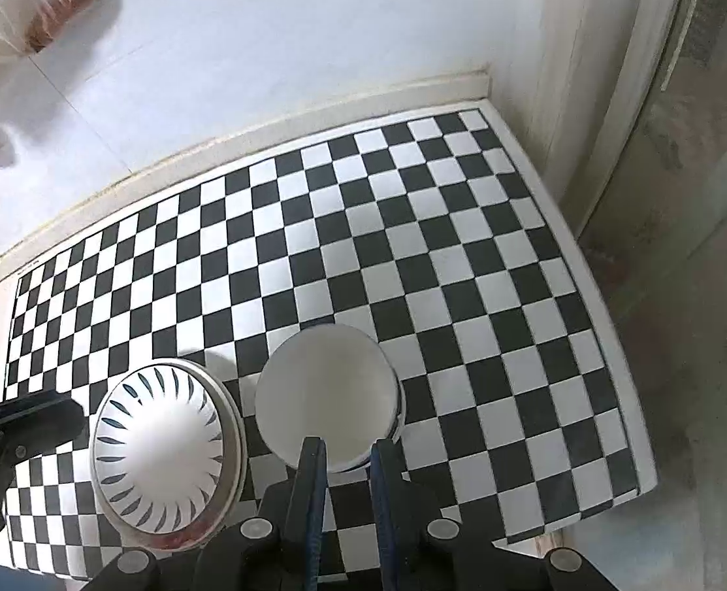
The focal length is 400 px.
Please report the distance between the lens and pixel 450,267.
approximately 43.4 cm

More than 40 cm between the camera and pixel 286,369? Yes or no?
no

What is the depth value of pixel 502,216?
approximately 45.3 cm

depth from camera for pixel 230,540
approximately 6.7 cm

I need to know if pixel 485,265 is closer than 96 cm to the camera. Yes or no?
yes

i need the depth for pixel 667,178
approximately 34.9 cm

